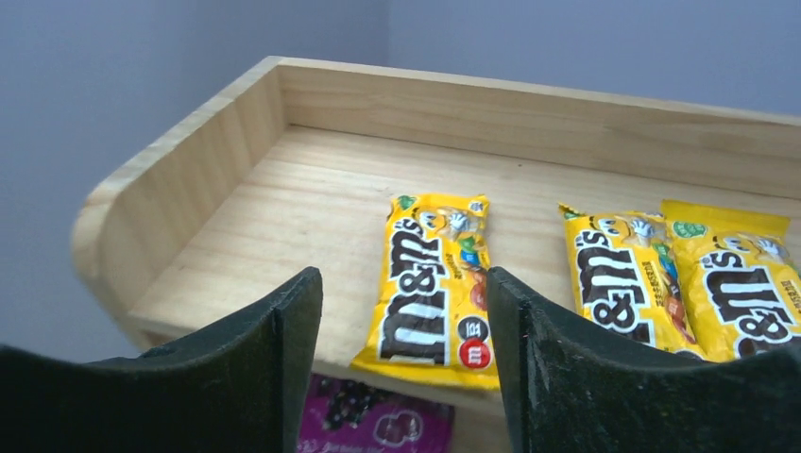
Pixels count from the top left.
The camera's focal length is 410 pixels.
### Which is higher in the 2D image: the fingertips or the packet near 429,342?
The fingertips

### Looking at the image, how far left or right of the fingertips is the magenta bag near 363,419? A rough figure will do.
Left: 32 millimetres

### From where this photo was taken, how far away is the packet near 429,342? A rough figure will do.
159 millimetres

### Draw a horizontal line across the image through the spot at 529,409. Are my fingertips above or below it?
Above

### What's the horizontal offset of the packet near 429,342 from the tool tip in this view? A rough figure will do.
Right: 10 millimetres

